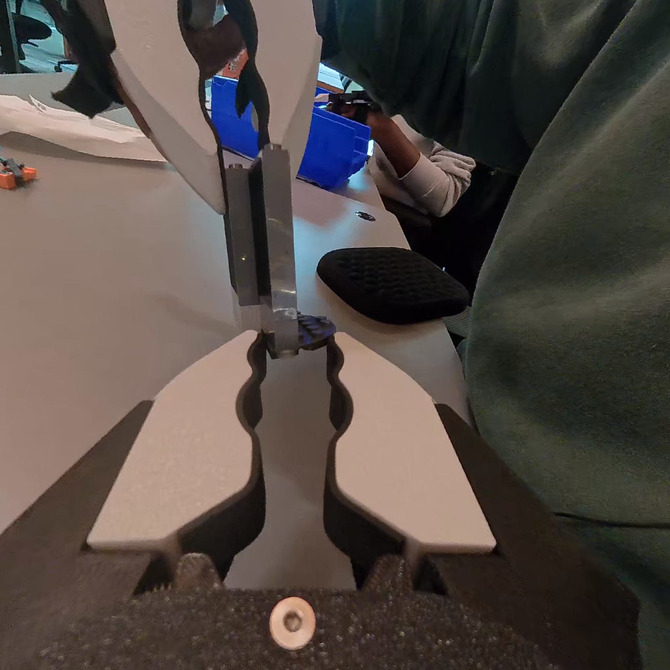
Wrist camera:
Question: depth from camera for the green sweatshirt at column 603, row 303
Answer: Estimated at 9.0 inches.

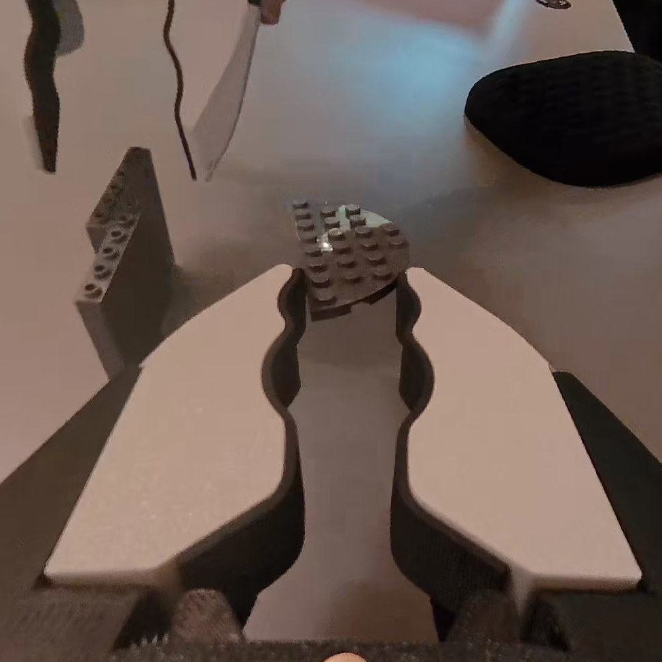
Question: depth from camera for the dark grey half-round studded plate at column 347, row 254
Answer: Estimated at 5.8 inches.

